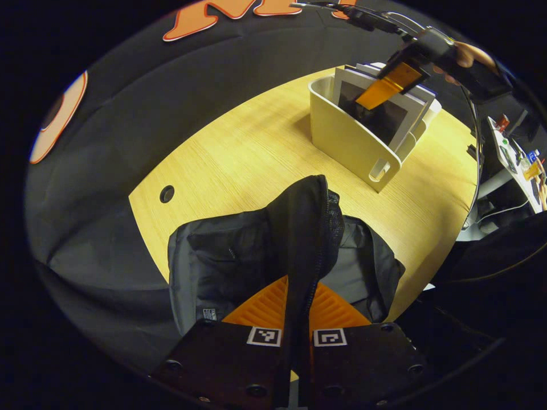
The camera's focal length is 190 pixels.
From this vantage point, how far off is the spot at [353, 98] (cm)? Number only.
25.0
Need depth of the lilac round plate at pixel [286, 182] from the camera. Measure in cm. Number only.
Not in frame
Which is nearer in depth, the spot at [379, 183] or the spot at [222, 147]?
spot at [379, 183]
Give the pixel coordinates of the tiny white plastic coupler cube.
No tiny white plastic coupler cube visible
Can you see the schoolbag?
Yes
